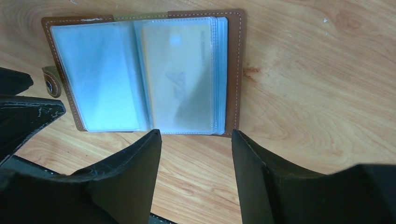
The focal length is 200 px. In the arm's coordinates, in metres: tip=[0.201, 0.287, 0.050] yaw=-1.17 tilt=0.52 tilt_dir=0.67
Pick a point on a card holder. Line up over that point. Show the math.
Card holder: at (142, 72)
Going straight down, the gripper lands at: (193, 121)
Error right in the picture ≈ -0.042 m
Error up in the picture ≈ 0.042 m
Picture right, in the arm's axes = (cos(yaw), sin(yaw)) = (cos(-1.17), sin(-1.17)) = (0.390, -0.921)
Picture up, in the arm's axes = (-sin(yaw), cos(yaw)) = (0.921, 0.390)
Move = error right × picture right + error up × picture up = -0.042 × (0.390, -0.921) + 0.042 × (0.921, 0.390) = (0.022, 0.055) m
Goal = tip + move = (0.201, 0.287) + (0.022, 0.055) = (0.223, 0.342) m
Distance to move = √(0.022² + 0.055²) = 0.059 m
Lined up to begin with (within 0.02 m)? 0.059 ≥ 0.02, so no
